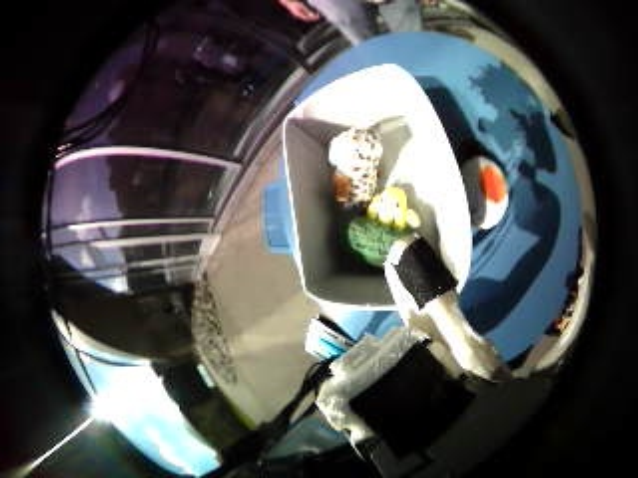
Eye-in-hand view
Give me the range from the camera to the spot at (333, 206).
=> approximately 14.2 in
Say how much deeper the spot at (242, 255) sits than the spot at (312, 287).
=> approximately 71.7 in
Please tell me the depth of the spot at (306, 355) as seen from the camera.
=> approximately 60.5 in
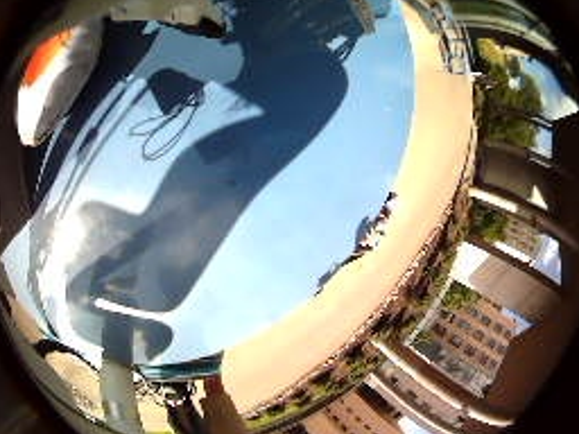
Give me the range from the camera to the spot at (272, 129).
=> approximately 6.3 in
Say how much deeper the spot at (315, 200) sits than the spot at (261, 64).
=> approximately 4.1 in
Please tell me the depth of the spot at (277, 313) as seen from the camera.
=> approximately 11.5 in
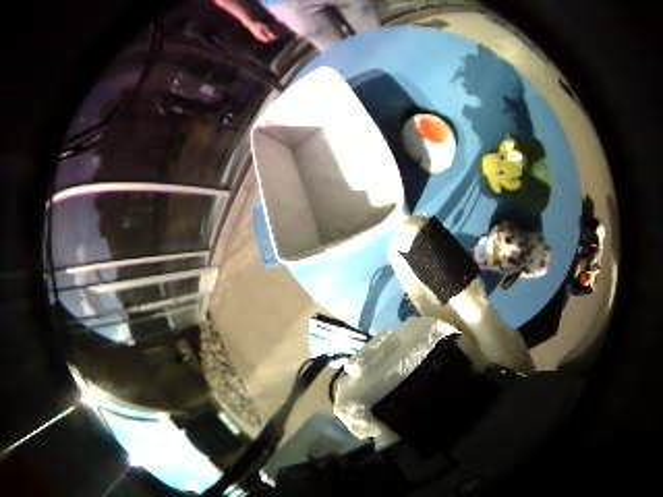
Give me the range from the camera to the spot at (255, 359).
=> approximately 84.7 in
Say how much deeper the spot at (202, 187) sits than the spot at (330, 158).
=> approximately 35.6 in
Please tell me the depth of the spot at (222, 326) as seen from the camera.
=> approximately 106.4 in
